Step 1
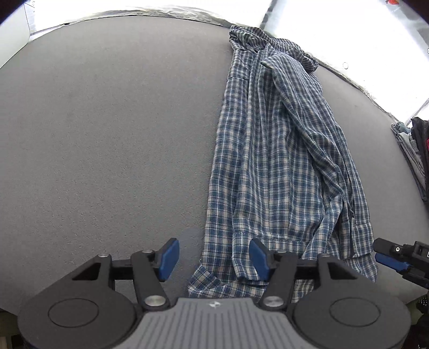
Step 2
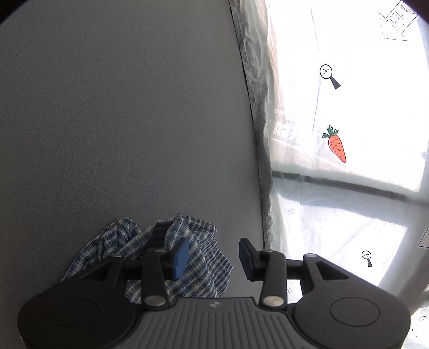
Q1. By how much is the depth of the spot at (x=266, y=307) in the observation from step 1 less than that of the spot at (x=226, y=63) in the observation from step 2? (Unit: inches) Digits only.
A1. 8.3

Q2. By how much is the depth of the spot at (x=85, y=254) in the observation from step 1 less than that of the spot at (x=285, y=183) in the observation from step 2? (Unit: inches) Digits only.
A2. 10.1

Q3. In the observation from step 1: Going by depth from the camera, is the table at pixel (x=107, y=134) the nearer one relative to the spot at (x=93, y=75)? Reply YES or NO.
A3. YES

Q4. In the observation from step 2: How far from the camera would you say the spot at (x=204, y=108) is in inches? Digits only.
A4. 9.9

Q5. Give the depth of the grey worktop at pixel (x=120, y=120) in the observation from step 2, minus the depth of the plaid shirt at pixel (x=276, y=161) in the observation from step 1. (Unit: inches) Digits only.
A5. -1.5

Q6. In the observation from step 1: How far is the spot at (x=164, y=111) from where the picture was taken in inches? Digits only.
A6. 8.5

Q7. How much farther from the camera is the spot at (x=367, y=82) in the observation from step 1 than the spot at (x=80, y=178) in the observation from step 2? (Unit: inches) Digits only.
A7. 13.9

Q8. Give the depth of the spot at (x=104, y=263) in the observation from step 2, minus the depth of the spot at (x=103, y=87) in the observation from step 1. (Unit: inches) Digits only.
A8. -5.0

